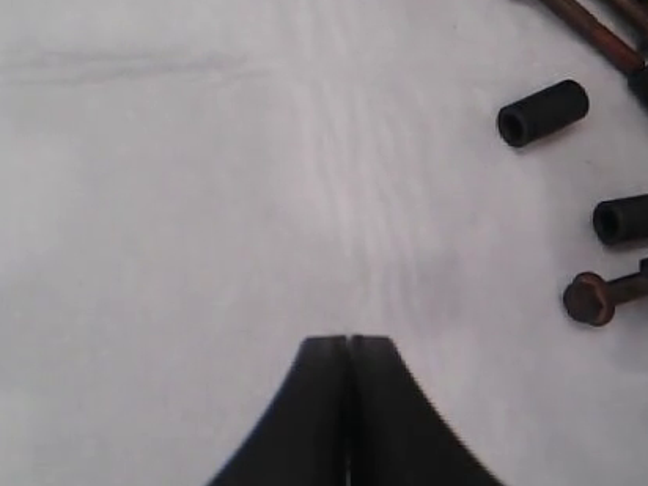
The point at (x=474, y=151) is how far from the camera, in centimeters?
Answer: 31.2 centimeters.
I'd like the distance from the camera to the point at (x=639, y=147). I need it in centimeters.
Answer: 33.5 centimeters.
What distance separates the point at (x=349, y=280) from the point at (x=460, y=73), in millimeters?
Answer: 105 millimeters.
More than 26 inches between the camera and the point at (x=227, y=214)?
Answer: No.
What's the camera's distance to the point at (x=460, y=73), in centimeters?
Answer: 32.1 centimeters.
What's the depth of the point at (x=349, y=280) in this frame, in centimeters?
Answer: 28.2 centimeters.
